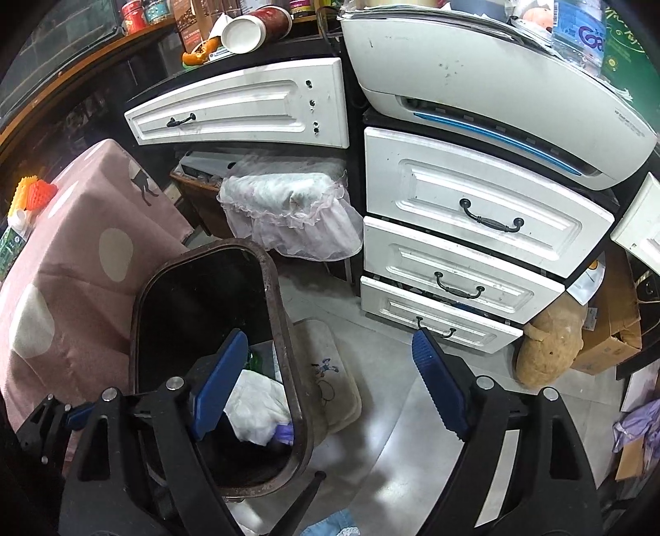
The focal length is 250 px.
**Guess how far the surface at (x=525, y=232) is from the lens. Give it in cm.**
Approximately 31.9 centimetres

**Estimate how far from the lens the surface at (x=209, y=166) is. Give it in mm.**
Approximately 682 millimetres

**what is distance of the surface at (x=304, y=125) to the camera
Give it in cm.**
Approximately 35.7 centimetres

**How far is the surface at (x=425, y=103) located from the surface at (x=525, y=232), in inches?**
Approximately 10.0 inches

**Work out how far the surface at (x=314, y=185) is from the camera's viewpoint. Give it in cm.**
Approximately 44.6 centimetres

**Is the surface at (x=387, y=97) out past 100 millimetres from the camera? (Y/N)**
Y

